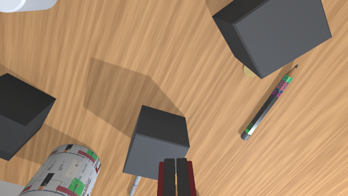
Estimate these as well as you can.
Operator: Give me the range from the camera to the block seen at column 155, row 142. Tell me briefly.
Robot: Depth: 17.6 centimeters.
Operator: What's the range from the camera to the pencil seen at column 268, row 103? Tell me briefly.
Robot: Depth: 21.4 centimeters.
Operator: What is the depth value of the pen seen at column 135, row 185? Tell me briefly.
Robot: Roughly 27.4 centimeters from the viewpoint.
